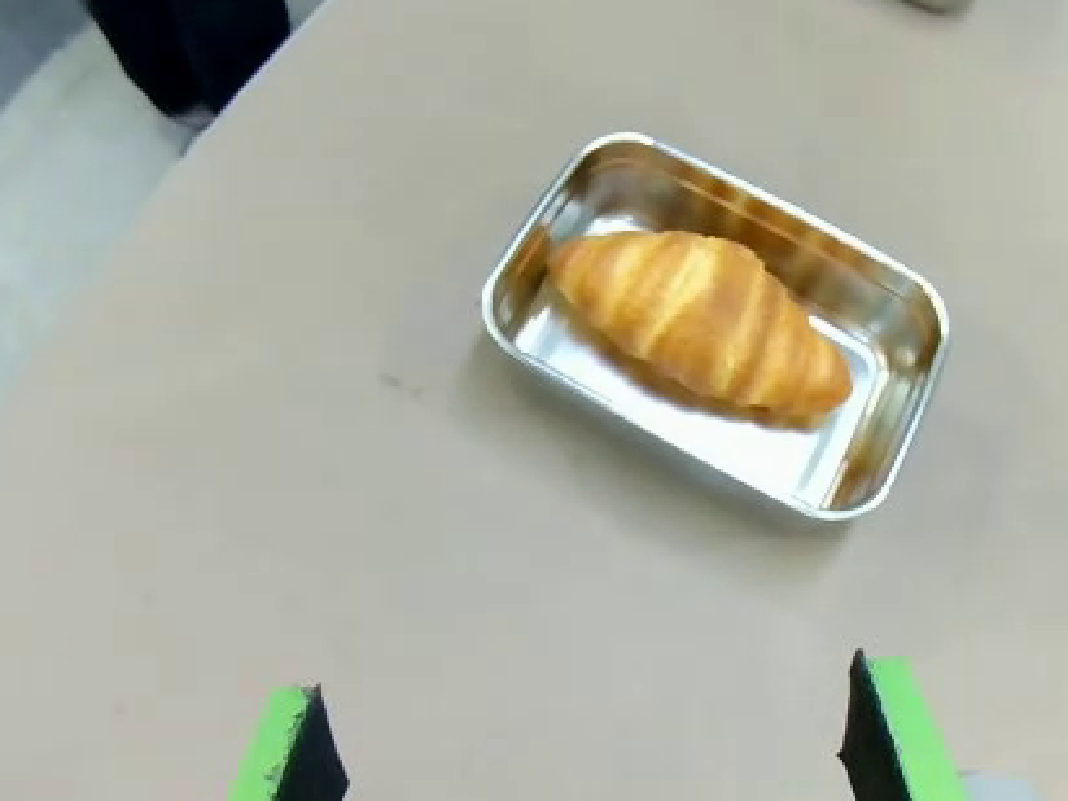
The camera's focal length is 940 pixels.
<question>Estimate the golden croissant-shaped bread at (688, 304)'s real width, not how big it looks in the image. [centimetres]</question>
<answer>7.0 centimetres.</answer>
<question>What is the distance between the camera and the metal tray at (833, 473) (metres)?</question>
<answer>0.419 metres.</answer>
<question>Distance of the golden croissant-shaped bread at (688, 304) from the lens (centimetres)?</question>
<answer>40.3 centimetres.</answer>
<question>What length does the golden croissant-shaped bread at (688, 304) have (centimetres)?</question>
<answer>14.1 centimetres.</answer>
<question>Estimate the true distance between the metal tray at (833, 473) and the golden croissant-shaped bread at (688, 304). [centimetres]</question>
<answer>10.2 centimetres.</answer>
